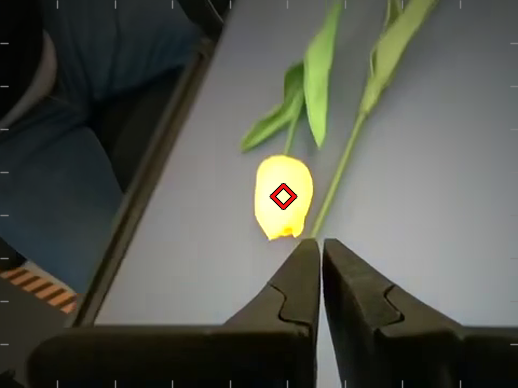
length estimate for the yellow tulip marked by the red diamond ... 4.6 centimetres
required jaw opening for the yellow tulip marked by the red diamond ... 3.3 centimetres
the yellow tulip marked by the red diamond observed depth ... 18.9 centimetres
